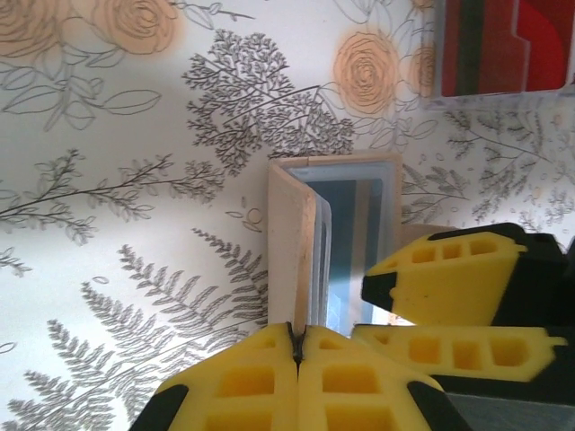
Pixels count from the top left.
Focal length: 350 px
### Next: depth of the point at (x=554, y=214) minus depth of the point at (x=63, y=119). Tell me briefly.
Approximately 5.9 inches.

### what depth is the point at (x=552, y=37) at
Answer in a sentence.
The point at (x=552, y=37) sits about 6.2 inches away.

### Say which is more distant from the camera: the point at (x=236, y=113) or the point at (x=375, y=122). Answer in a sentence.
My answer is the point at (x=375, y=122).

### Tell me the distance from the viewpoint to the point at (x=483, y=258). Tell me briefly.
Estimated at 5.4 inches.

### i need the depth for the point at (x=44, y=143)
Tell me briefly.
About 4.8 inches.

